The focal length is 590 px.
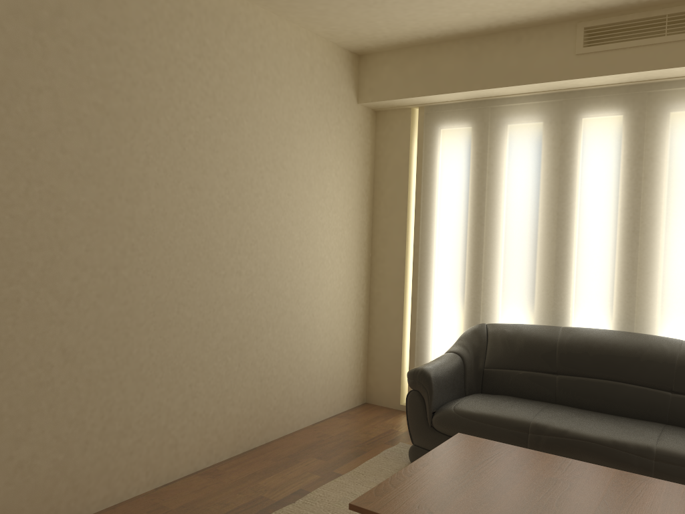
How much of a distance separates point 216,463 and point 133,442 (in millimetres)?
708

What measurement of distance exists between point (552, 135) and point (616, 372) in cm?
174

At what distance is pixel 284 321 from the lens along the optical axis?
433cm

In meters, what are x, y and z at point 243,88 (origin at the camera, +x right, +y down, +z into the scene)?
(-0.65, -1.10, 3.86)

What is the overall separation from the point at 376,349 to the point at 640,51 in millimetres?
3048

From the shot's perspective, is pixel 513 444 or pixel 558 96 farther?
pixel 558 96

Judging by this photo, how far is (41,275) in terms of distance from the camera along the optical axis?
2821 mm

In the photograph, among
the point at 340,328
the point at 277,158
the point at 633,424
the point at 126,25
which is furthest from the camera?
the point at 340,328

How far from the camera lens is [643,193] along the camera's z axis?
159 inches

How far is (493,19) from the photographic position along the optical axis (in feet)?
13.2

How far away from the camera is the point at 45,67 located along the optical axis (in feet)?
9.13

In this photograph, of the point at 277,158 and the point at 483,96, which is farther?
the point at 483,96

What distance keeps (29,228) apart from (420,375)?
2.42 m

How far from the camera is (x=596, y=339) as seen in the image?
389 centimetres

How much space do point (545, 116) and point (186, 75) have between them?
8.46 ft

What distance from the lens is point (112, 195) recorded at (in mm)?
3113

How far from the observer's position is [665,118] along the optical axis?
394 centimetres

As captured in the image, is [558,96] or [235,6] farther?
[558,96]

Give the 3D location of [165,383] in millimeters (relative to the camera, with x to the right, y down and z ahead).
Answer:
(-1033, 740, 3462)

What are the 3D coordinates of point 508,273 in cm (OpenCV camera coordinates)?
(127, 13, 456)

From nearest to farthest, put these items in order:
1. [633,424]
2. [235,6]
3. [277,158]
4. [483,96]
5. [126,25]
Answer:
[126,25]
[633,424]
[235,6]
[277,158]
[483,96]

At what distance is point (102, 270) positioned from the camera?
10.1ft

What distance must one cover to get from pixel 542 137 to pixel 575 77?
524 millimetres
